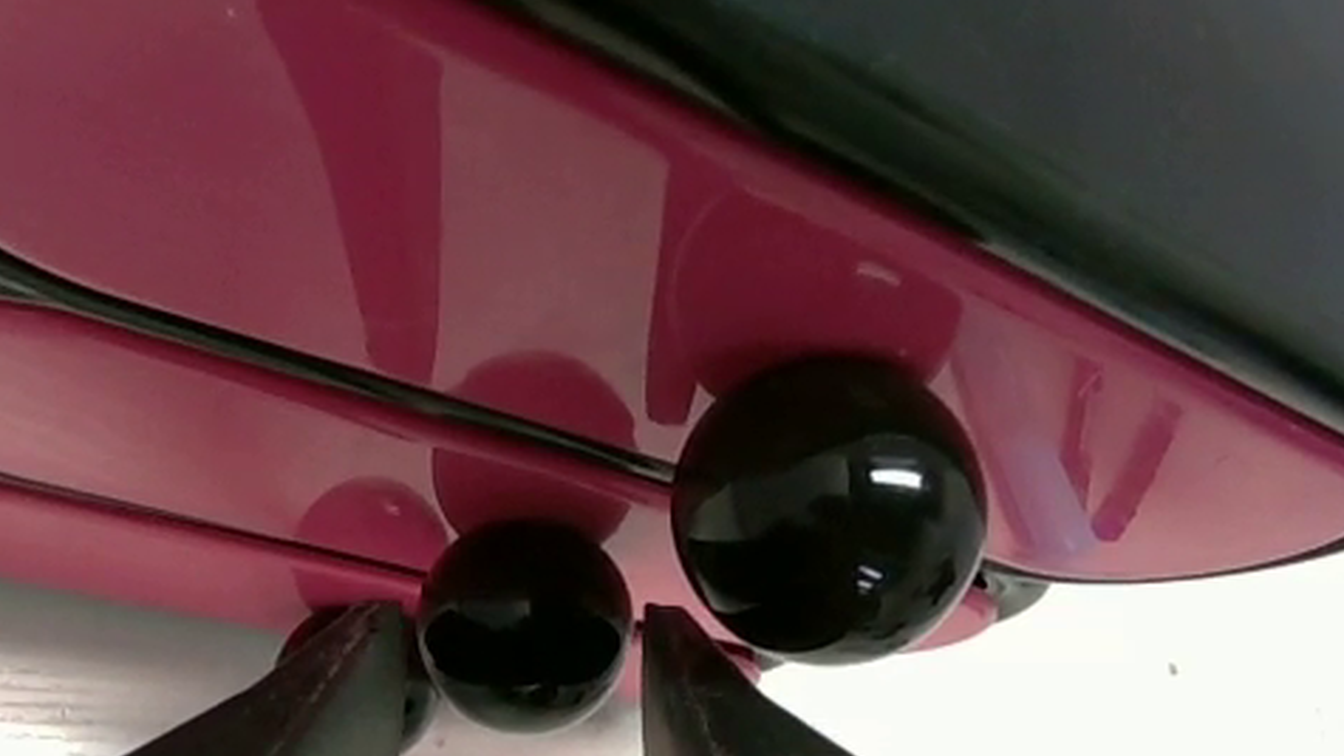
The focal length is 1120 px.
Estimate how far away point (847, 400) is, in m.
0.10
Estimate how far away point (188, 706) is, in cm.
22.3
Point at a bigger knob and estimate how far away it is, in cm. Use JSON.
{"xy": [833, 508], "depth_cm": 10.2}
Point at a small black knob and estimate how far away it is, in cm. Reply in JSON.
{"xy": [527, 621], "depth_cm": 14.5}
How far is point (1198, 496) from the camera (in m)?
0.14
